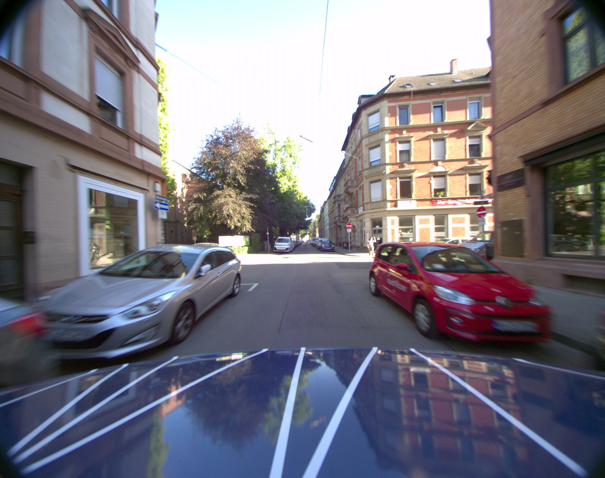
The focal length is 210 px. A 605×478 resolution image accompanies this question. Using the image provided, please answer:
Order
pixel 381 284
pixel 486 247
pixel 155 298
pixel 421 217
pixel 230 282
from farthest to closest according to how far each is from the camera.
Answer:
pixel 421 217, pixel 486 247, pixel 230 282, pixel 381 284, pixel 155 298

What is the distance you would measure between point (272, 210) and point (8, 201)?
80.2 ft

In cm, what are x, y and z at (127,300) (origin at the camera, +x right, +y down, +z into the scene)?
(-252, 84, 303)

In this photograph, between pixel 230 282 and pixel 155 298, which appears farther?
pixel 230 282

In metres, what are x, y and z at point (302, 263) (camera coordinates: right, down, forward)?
(-0.10, 1.50, 14.45)

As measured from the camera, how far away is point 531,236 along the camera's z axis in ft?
19.0

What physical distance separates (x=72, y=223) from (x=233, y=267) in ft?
12.9

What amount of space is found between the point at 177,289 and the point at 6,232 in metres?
4.12

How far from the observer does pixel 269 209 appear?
1103 inches

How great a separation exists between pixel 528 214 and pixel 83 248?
38.9ft

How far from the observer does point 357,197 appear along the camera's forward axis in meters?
25.4

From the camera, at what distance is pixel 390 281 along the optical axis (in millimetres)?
4362

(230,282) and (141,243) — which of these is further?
(141,243)

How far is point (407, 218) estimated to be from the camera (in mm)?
20767

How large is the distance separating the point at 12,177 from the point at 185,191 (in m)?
41.0

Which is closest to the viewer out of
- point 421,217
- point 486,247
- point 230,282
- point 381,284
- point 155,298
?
point 155,298

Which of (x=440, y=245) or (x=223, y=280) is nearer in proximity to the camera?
(x=223, y=280)

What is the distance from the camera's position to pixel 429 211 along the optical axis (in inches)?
781

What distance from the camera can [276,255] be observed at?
22.2 metres

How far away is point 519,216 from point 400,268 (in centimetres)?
447

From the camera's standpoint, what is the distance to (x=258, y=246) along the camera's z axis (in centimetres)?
2521

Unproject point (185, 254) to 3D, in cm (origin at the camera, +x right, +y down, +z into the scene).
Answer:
(-257, 30, 464)

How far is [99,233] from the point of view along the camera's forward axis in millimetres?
6870
